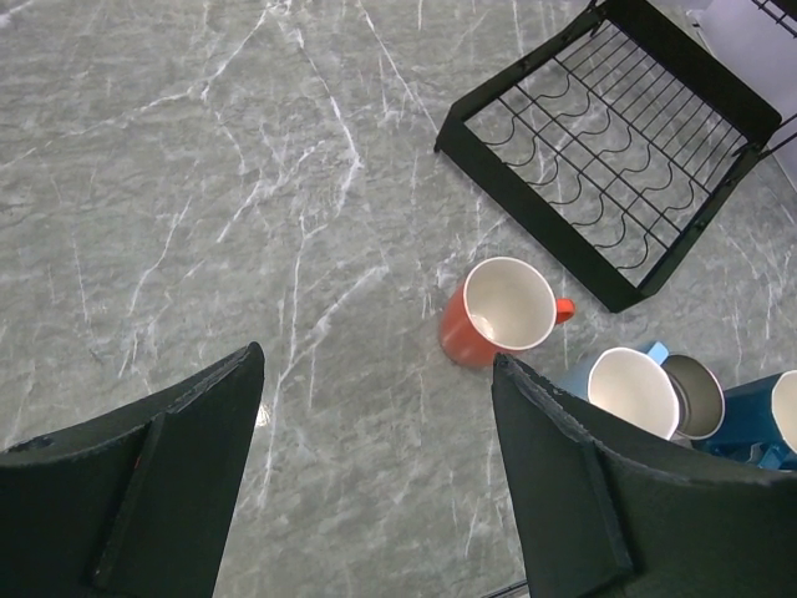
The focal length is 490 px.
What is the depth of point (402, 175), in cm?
55.1
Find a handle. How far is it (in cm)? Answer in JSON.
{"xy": [565, 308], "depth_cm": 43.0}
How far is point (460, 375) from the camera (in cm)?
47.8
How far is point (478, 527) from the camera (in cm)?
43.0
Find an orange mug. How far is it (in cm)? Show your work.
Pixel: (504, 310)
Opposite edges: (454, 360), (540, 274)
Apparent size = sqrt((540 - 454)^2 + (360 - 274)^2) = 122 px
Physical size ≈ 11.3 cm
Distance = focal length * physical size / apparent size = 490 * 11.3 / 122 = 45.4 cm
